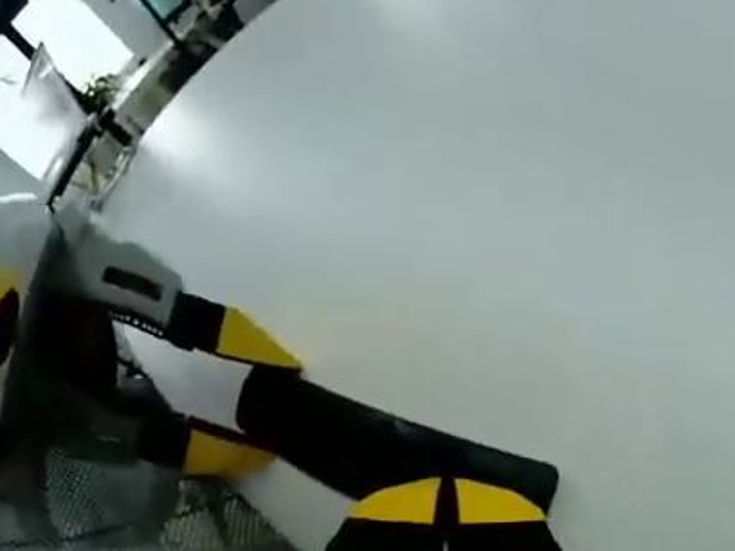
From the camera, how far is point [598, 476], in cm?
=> I'd estimate 10.1 cm.
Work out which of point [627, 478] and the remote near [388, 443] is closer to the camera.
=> Point [627, 478], I think.
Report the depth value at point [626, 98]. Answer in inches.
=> 6.5 in.
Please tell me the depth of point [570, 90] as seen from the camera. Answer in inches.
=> Around 7.3 in.
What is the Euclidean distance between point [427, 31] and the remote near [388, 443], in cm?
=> It's about 33.0 cm.
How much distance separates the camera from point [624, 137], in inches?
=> Approximately 6.1 in.
